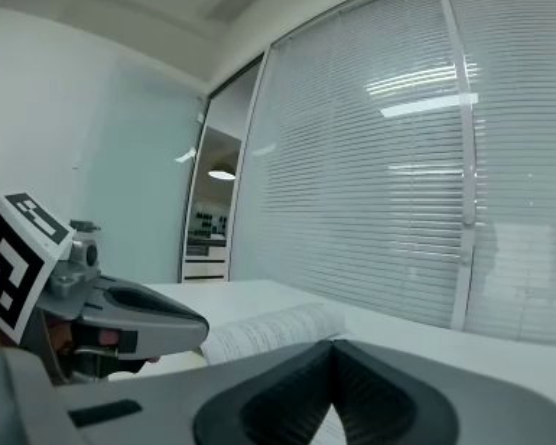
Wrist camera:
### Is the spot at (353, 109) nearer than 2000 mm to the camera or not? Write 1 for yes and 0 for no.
1

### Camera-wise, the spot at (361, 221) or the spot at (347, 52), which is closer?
the spot at (361, 221)

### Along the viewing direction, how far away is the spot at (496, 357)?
237 mm

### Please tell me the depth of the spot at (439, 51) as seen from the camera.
513 mm

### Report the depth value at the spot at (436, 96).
520 mm

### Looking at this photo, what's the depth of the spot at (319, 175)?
846 mm

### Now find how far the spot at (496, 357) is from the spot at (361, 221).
527 mm

